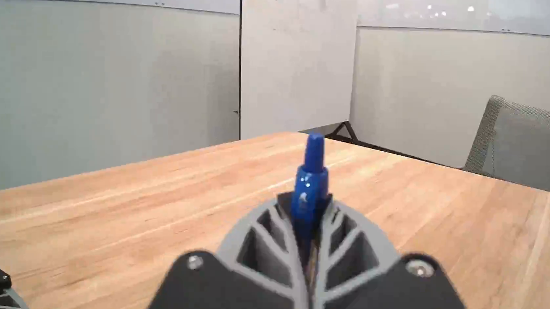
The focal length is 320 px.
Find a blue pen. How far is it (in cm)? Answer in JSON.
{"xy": [305, 226], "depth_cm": 10.3}
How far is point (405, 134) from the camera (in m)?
2.735
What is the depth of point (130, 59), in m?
1.776
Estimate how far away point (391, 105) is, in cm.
279.6
